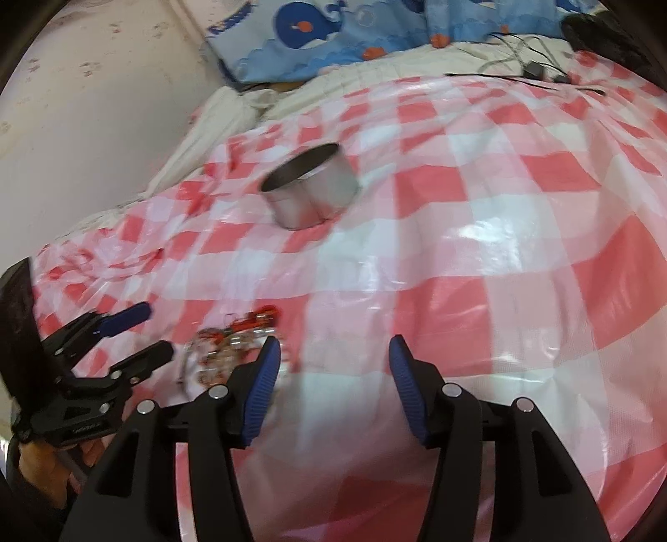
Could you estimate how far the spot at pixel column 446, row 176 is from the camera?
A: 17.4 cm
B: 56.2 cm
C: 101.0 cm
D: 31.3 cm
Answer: A
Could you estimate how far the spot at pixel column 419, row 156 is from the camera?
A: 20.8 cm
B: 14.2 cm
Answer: A
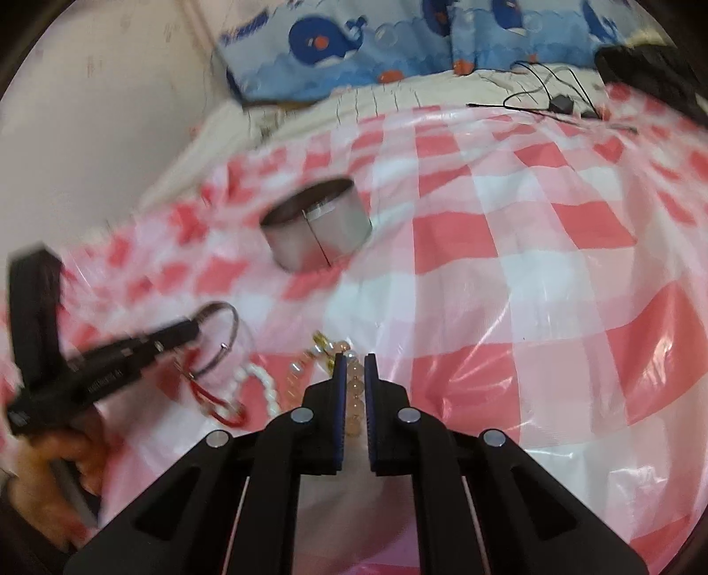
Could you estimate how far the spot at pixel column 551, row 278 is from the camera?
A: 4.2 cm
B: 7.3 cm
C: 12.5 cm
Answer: C
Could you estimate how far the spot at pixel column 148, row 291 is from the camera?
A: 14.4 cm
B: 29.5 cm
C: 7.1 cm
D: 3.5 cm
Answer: B
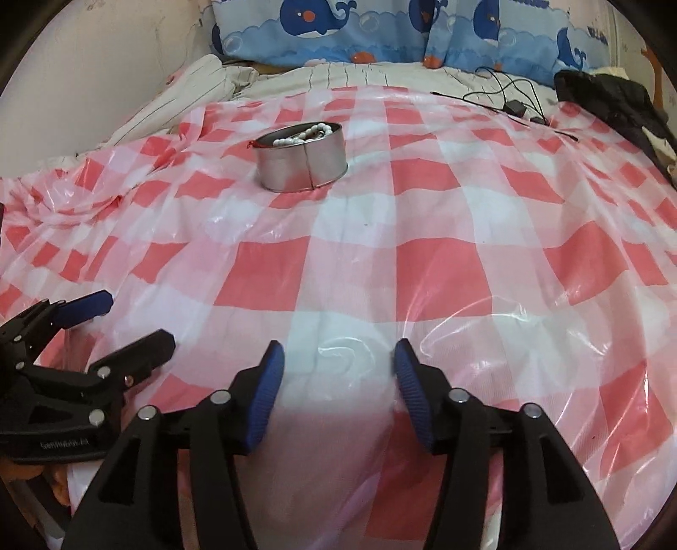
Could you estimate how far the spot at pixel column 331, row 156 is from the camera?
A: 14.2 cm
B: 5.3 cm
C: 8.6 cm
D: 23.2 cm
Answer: D
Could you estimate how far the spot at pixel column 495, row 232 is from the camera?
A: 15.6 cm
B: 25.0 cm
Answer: A
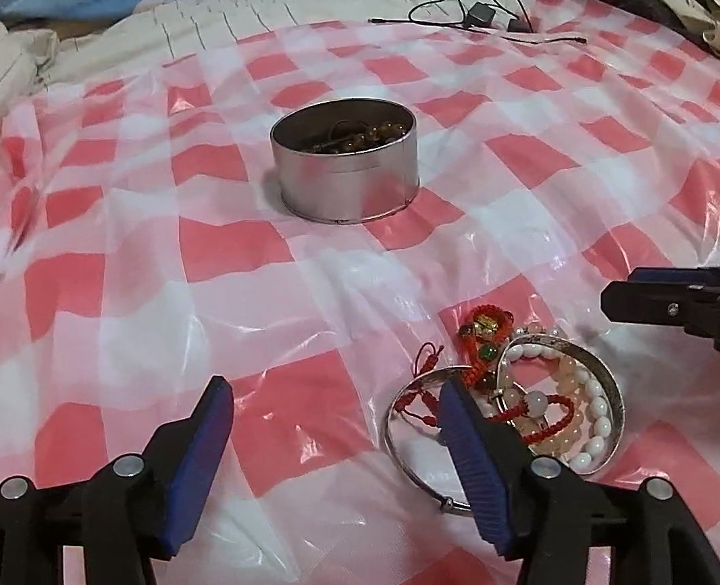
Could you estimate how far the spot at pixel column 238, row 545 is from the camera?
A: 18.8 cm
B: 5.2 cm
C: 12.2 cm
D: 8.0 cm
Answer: C
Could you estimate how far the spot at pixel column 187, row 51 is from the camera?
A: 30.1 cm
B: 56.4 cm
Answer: B
